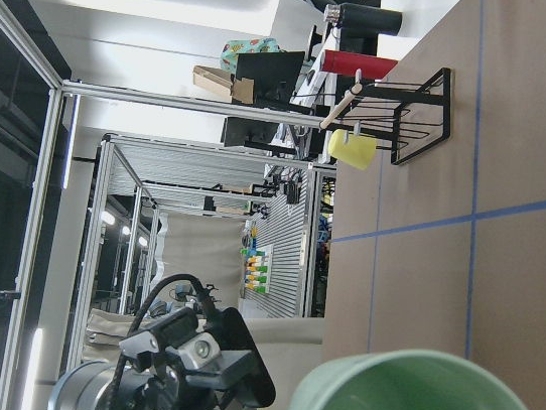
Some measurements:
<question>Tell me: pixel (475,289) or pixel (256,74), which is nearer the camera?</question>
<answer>pixel (475,289)</answer>
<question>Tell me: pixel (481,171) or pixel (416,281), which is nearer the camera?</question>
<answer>pixel (481,171)</answer>
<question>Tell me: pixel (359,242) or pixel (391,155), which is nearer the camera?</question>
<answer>pixel (391,155)</answer>
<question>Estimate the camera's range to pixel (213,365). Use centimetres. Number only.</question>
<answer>24.4</answer>
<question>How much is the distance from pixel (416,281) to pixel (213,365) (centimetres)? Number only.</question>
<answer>72.5</answer>
